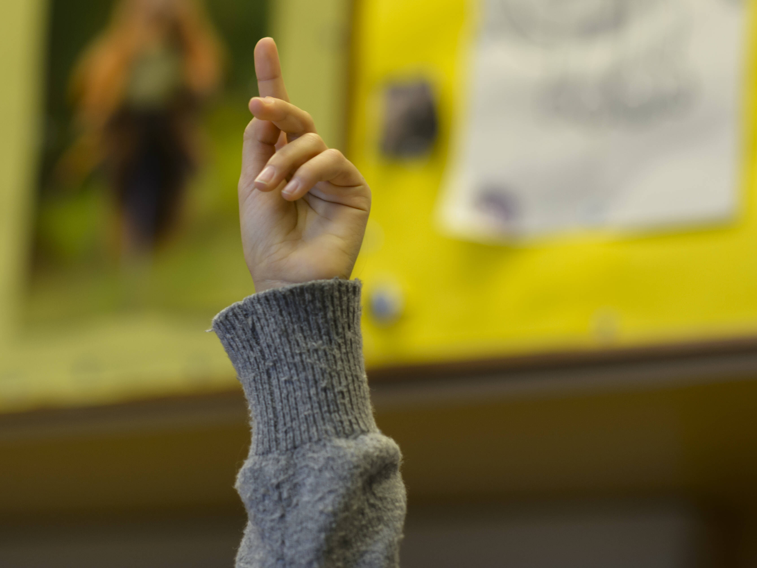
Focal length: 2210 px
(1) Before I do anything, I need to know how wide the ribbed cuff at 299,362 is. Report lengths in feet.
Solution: Roughly 0.3 ft
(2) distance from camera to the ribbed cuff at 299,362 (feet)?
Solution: Roughly 4.0 ft
